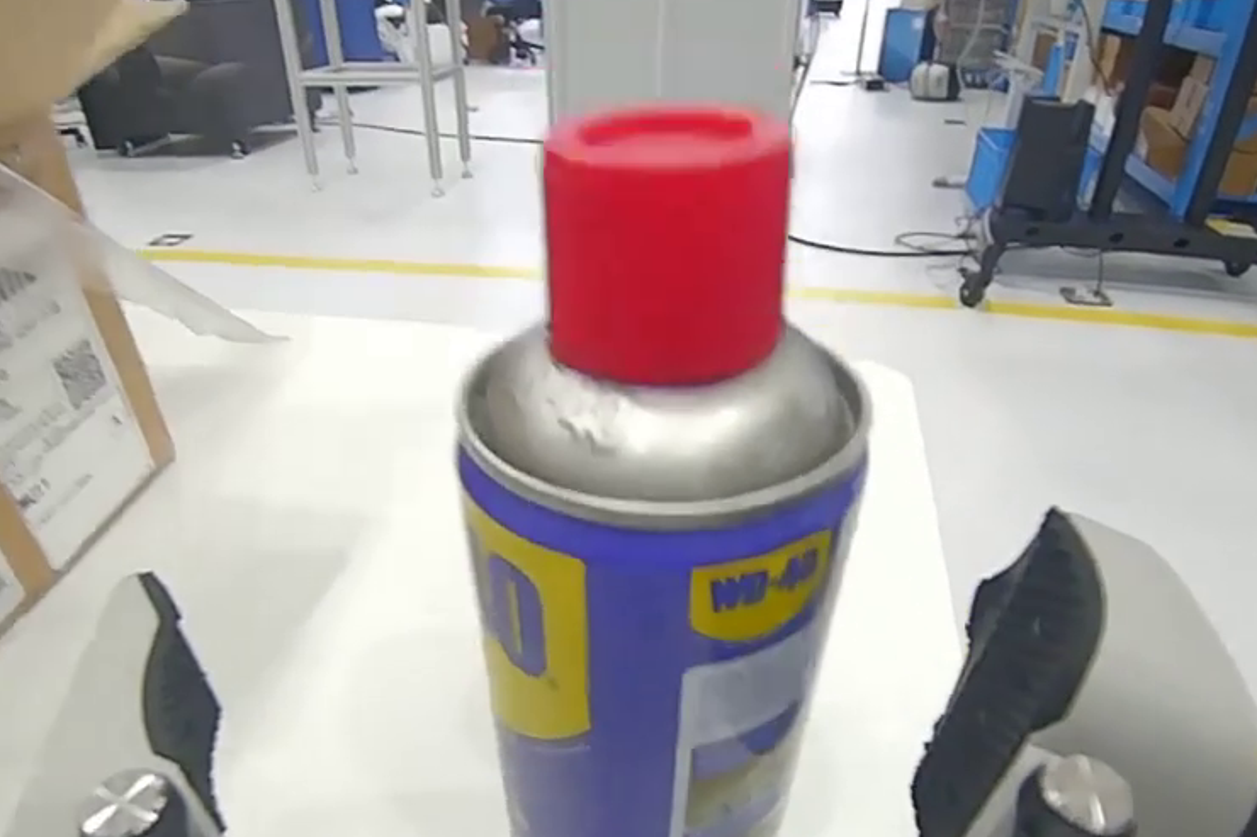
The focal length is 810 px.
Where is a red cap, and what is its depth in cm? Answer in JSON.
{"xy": [666, 257], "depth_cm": 9.4}
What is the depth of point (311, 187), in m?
3.61
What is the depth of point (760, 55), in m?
3.51
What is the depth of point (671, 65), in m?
3.60
